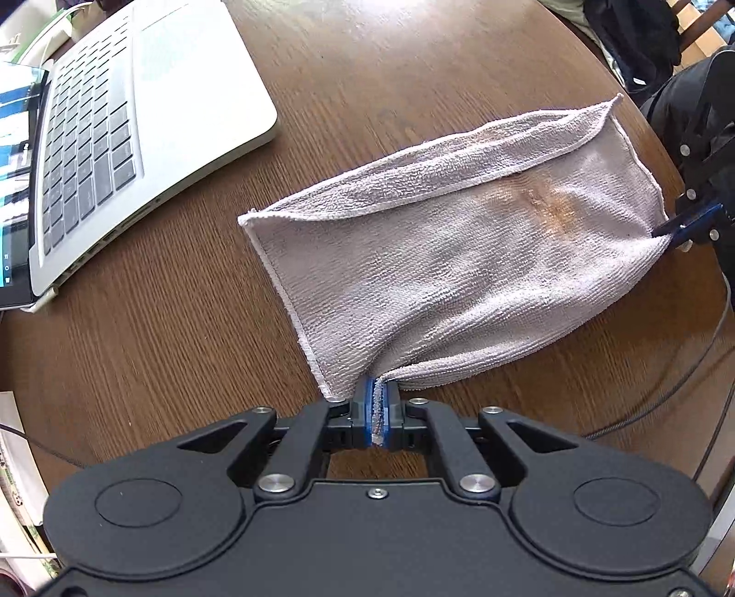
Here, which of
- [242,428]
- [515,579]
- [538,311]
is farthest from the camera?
[538,311]

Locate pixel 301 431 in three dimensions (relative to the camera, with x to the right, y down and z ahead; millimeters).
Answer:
(-18, 32, 80)

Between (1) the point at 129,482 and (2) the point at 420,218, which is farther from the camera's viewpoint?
(2) the point at 420,218

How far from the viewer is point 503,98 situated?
0.594 ft

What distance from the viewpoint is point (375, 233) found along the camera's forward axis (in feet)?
0.498

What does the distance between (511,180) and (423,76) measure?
0.098 m

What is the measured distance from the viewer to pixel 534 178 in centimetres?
15.4

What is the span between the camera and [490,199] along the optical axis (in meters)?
0.152

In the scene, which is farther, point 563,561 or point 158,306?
point 158,306

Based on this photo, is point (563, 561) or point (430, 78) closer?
point (563, 561)

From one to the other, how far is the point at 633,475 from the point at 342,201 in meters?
0.146

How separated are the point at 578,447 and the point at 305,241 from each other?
0.131m

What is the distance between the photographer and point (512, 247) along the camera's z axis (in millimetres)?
151

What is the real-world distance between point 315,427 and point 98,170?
231mm

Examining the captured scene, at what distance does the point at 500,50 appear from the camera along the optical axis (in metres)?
0.186

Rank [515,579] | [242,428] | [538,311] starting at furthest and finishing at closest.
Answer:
[538,311] → [242,428] → [515,579]

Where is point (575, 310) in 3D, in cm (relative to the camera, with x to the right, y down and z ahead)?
(9.4, 0.3, 13.9)

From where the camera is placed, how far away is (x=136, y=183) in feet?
0.542

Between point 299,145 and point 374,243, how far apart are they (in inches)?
3.30

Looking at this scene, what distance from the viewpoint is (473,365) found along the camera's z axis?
143 millimetres

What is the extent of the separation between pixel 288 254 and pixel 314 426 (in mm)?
87

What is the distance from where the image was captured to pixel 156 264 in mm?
177

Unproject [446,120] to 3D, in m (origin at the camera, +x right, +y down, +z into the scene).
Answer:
(0.044, -0.110, 0.180)
